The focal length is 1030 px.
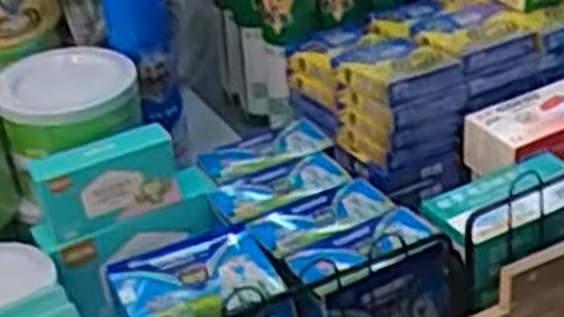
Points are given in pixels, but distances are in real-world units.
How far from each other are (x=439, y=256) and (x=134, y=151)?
0.306m

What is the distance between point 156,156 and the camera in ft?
3.294

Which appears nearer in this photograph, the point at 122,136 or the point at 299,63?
the point at 122,136

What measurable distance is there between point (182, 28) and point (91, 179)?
23.2 cm

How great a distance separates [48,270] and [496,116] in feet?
1.626

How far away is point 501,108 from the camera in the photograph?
1.129 metres

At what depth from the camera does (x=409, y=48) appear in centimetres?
115.8

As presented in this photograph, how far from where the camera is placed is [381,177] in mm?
1108

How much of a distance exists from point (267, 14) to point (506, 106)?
0.305 metres

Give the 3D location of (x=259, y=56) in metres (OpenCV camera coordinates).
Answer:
(-0.027, -0.127, 1.296)

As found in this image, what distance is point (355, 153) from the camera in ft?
3.773

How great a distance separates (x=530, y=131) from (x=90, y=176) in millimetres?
460

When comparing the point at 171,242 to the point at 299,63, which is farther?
the point at 299,63

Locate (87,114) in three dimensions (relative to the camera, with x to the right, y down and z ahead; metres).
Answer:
(-0.186, -0.042, 1.006)

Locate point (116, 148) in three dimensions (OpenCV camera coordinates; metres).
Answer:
(-0.156, -0.009, 0.987)

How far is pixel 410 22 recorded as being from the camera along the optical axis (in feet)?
4.057

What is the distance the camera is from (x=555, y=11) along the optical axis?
4.076 feet

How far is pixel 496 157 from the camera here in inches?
42.85

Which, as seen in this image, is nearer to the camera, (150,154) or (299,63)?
(150,154)

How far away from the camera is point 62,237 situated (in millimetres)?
963

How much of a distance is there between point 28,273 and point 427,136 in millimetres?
437
